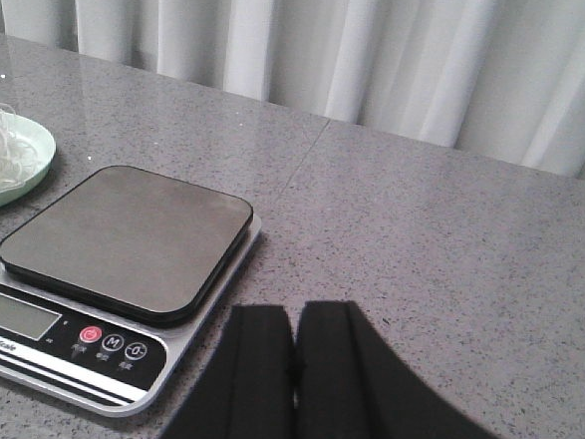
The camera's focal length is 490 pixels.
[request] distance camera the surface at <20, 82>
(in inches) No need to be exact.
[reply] Maybe 24 inches.
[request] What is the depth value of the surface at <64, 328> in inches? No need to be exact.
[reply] Roughly 11 inches.
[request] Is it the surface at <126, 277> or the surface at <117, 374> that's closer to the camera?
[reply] That would be the surface at <117, 374>.
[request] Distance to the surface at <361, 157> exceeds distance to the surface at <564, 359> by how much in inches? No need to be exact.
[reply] My estimate is 9 inches.
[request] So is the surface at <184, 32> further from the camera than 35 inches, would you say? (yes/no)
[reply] no
